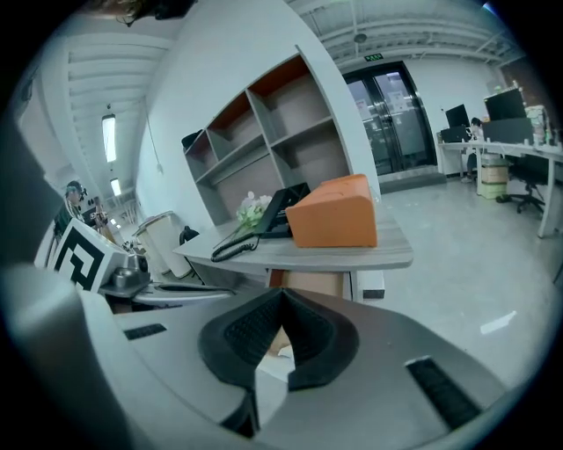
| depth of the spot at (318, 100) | 41.2 centimetres. |
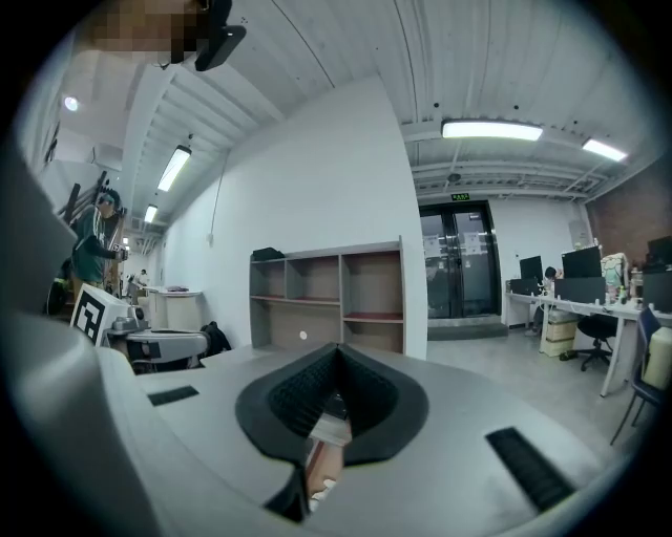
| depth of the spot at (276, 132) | 116.8 centimetres. |
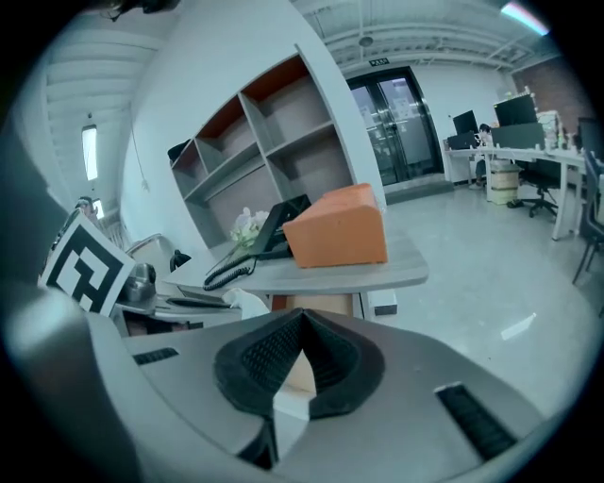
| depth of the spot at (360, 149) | 44.9 centimetres. |
